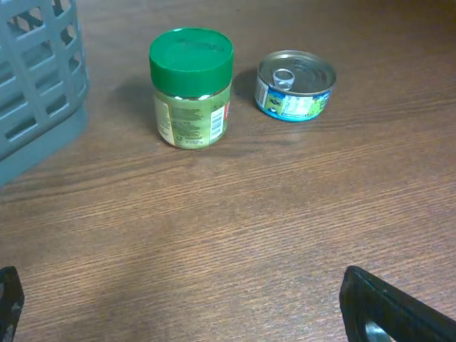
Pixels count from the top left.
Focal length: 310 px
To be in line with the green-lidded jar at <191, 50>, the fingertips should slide 5 mm to the right.
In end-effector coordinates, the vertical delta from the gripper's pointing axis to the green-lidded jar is 56 mm up.
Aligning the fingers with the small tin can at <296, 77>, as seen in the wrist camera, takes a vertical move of 29 mm up.
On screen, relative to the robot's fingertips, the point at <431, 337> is lower.
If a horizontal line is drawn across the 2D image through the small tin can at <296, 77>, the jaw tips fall below it.
